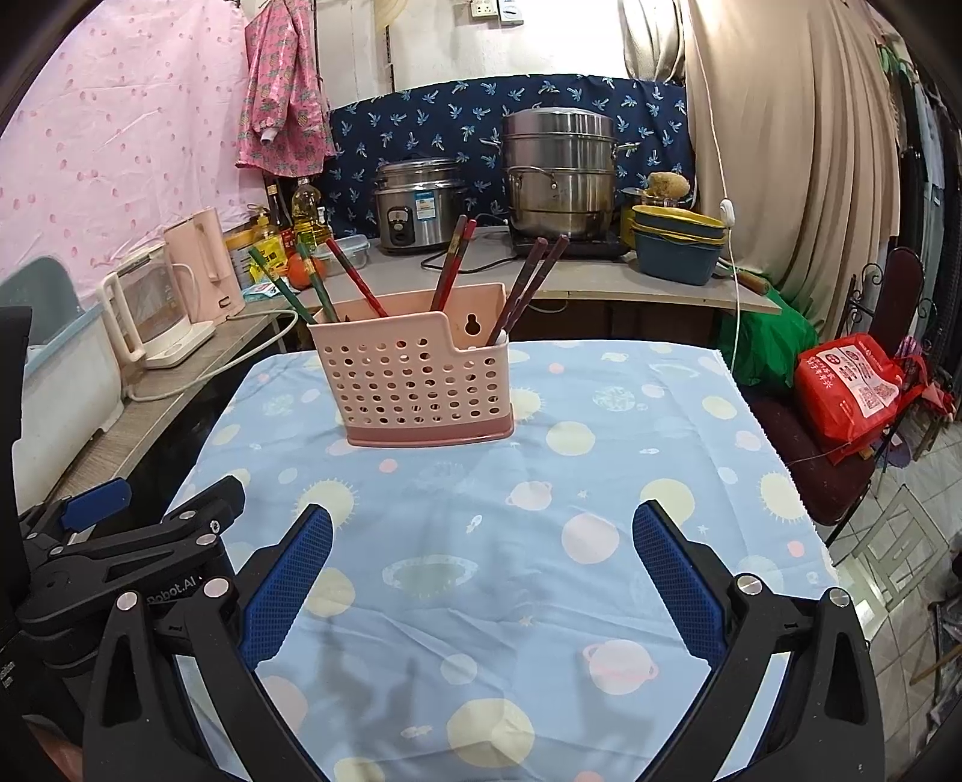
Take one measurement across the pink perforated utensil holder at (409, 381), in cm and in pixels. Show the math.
Actual size ≈ 15.9 cm
Opposite edges: (405, 293), (420, 446)
Apparent size = √((420 - 405)² + (446 - 293)²) = 154 px
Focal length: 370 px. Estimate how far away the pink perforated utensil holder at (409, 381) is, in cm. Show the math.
Distance from the camera = focal length · actual size / apparent size = 370 · 15.9 / 154 = 38.2 cm
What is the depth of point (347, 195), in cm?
110.1
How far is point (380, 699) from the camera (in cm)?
18.3
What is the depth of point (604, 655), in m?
0.199
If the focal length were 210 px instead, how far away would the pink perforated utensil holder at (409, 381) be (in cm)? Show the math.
Distance from the camera = focal length · actual size / apparent size = 210 · 15.9 / 154 = 21.7 cm
